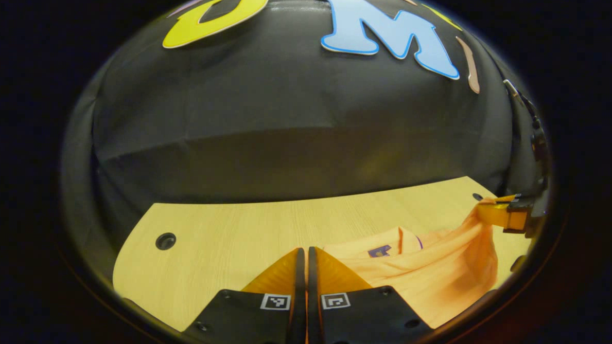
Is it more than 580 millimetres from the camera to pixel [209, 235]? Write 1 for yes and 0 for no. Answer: 0
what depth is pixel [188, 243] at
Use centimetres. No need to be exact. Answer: roughly 23 centimetres
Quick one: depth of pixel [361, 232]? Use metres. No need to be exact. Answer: roughly 0.28 metres
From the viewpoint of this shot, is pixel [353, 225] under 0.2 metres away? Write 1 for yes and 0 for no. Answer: 0
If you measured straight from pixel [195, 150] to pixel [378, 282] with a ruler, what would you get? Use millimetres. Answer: roughly 424 millimetres
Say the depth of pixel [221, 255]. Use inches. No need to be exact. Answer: roughly 9 inches
